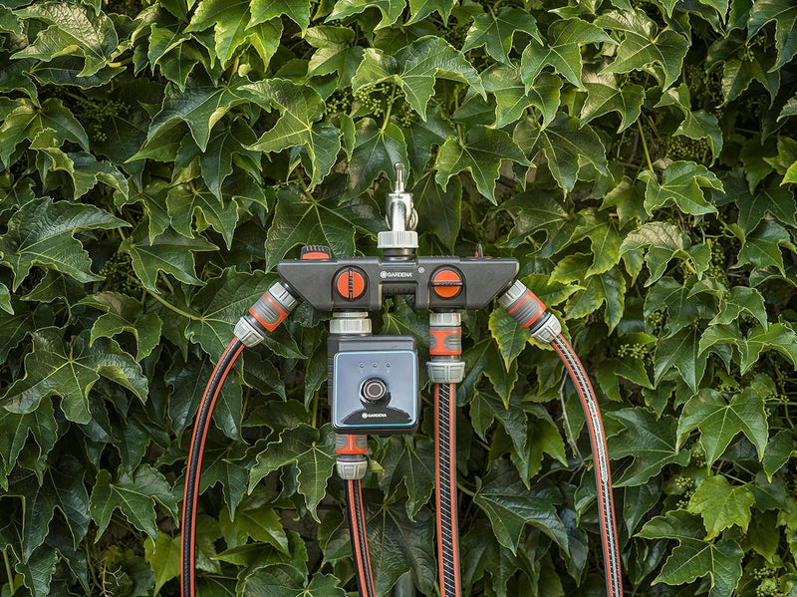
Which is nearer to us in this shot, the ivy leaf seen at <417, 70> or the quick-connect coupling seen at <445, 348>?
The quick-connect coupling
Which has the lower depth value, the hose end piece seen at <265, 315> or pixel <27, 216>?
The hose end piece seen at <265, 315>
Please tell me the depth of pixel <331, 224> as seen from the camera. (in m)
1.3 meters
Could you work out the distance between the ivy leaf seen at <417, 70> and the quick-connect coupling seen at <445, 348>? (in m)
0.3 meters
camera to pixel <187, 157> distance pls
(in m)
1.3 meters
